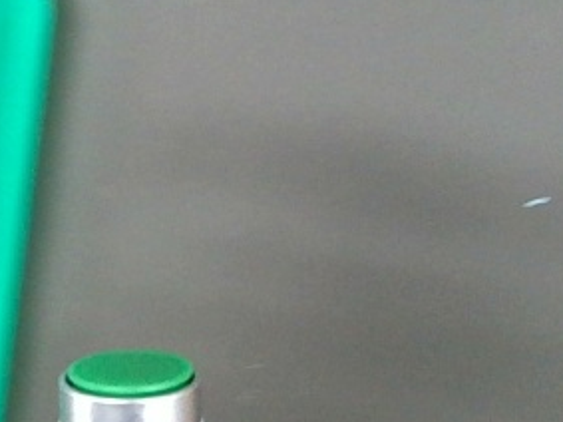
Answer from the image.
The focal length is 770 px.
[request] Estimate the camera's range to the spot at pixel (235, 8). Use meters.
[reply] Approx. 0.381 m
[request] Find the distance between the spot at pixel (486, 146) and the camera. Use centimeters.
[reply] Approx. 41.3 cm
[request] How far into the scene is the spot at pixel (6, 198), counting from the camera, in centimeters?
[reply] Approx. 36.9 cm
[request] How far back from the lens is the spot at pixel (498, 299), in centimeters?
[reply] Approx. 44.1 cm
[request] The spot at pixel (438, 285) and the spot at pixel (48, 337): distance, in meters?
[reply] Approx. 0.220 m
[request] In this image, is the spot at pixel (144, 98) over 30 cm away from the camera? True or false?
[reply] True
